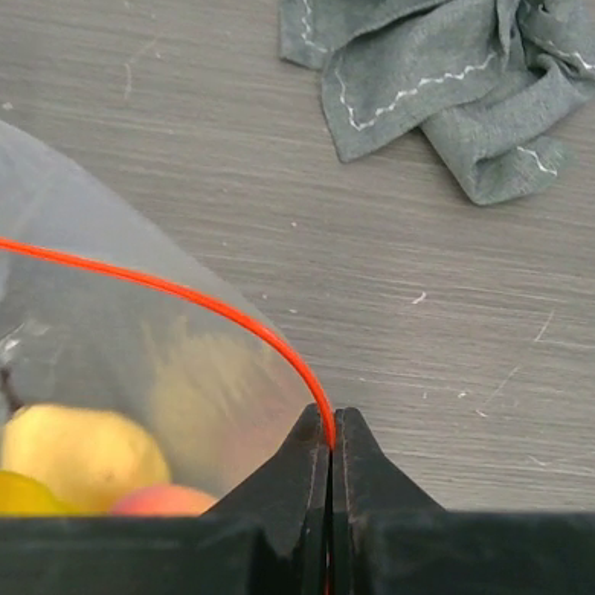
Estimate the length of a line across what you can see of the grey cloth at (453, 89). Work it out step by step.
Real size: about 20.9 cm
Edge pixels: (322, 89), (594, 89)
Size in the image = 594 - 322 = 272 px
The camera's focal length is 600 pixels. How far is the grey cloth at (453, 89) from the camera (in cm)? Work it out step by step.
Distance from the camera = focal length * real size / size in the image = 600 * 20.9 / 272 = 46.1 cm
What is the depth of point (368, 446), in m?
0.11
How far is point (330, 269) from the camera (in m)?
0.41
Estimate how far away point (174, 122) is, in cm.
42.7
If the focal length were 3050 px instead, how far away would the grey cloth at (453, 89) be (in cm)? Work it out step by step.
Distance from the camera = focal length * real size / size in the image = 3050 * 20.9 / 272 = 234.4 cm
